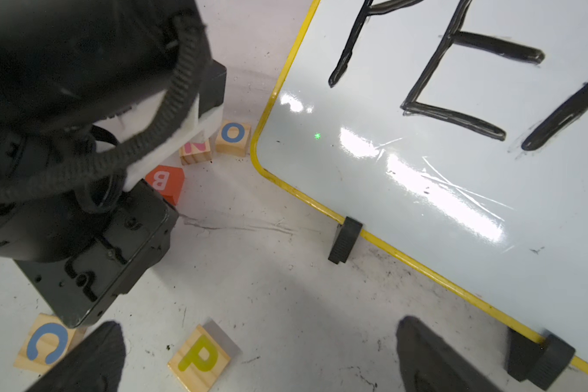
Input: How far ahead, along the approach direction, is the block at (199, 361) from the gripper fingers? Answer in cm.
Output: About 5 cm along the axis.
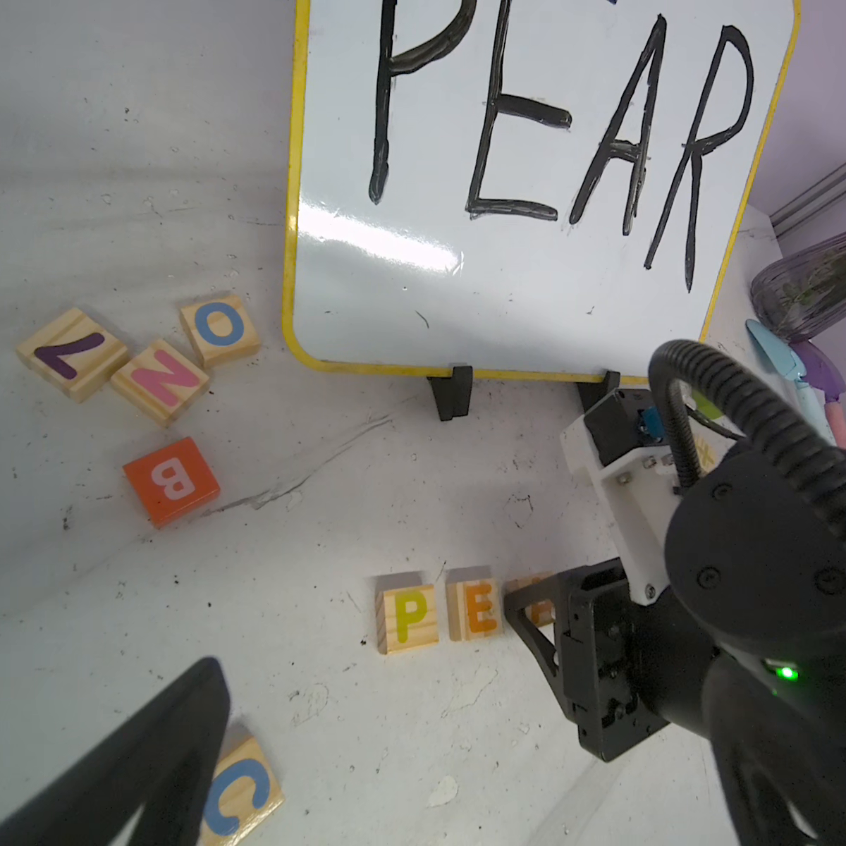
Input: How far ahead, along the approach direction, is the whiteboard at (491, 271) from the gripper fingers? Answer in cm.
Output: About 25 cm along the axis.
